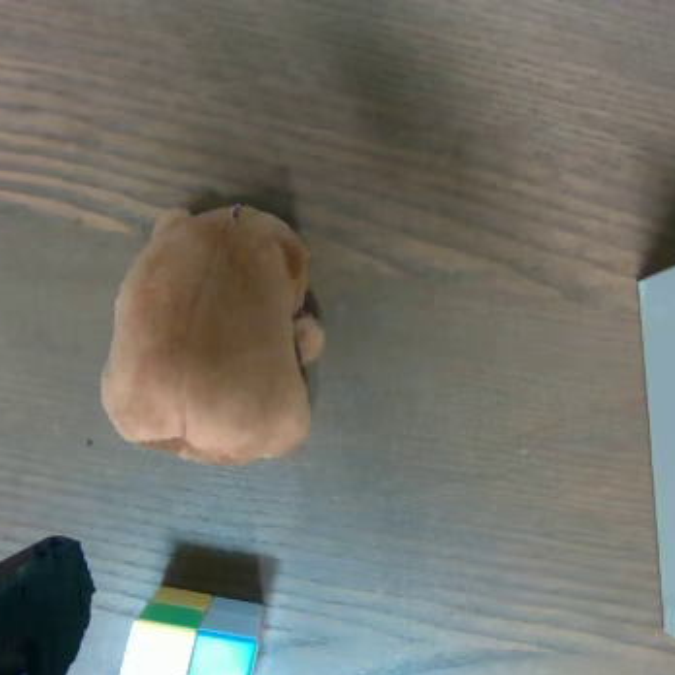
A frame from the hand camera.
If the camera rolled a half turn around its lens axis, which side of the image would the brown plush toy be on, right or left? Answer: right
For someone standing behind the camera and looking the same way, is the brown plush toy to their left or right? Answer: left
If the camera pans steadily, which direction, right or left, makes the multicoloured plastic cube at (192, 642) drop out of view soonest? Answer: right
